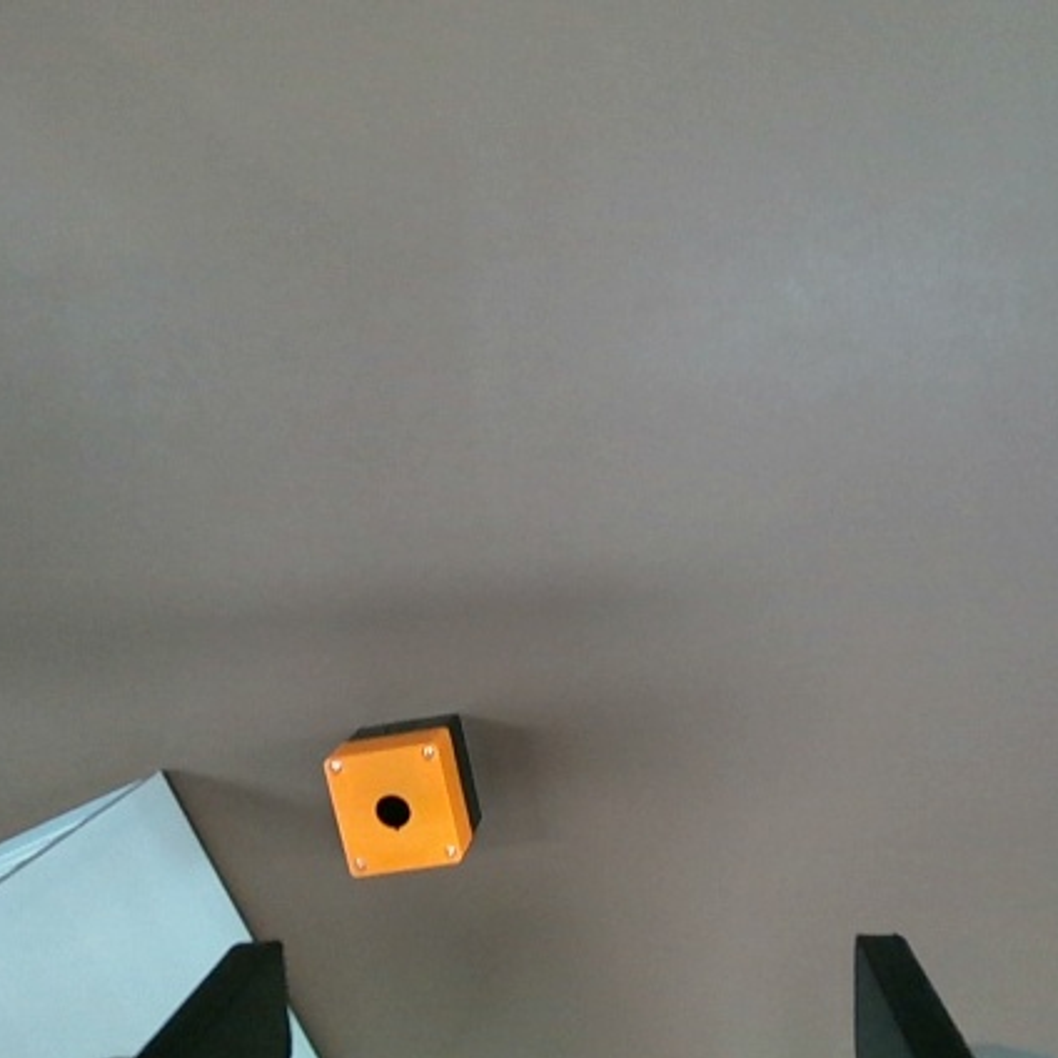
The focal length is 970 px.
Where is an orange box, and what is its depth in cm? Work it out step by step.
Location: (405, 799)
Edge pixels: (335, 811), (472, 784)
Apparent size = sqrt((472 - 335)^2 + (811 - 784)^2) = 140 px
Physical size: about 8.5 cm
Distance = focal length * physical size / apparent size = 970 * 8.5 / 140 = 58.9 cm
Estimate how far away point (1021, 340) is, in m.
0.57
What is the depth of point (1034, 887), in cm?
64.1
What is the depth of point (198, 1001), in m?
0.13
